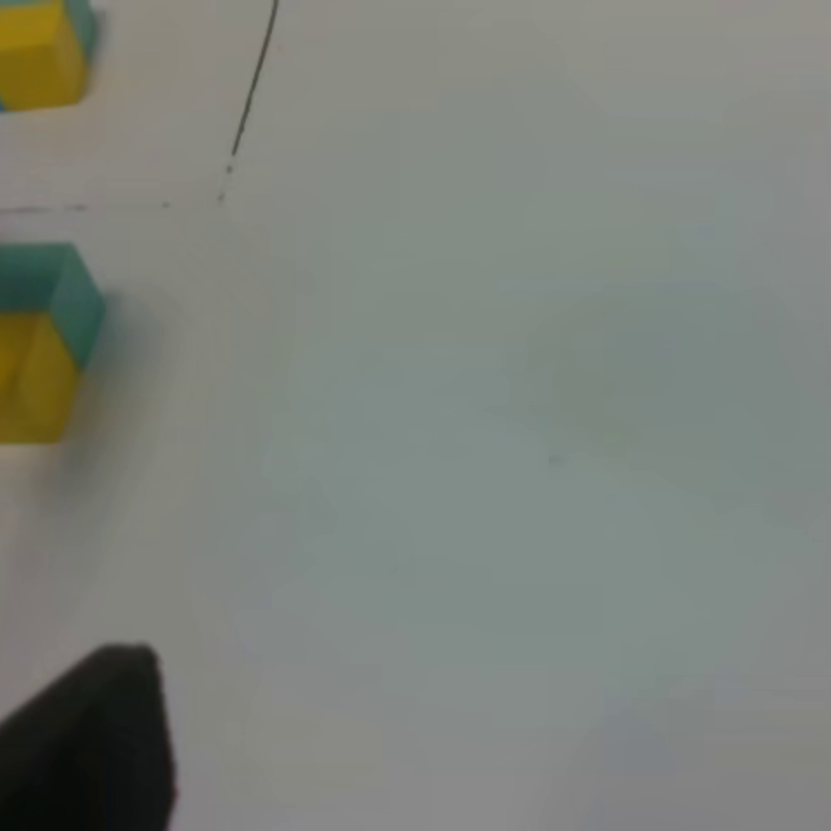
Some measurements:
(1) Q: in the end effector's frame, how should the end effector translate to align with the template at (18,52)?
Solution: Left by 8.1 in, up by 1.9 in.
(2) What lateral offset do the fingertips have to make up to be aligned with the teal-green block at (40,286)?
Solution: Left by 6.4 in.
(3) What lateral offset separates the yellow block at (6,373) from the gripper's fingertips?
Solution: Left by 6.4 in.
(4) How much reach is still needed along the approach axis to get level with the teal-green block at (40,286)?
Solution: Roughly 10.4 in.
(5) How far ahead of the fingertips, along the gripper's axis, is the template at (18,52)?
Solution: Roughly 15.1 in.
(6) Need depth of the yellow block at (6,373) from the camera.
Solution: Roughly 13.6 in.
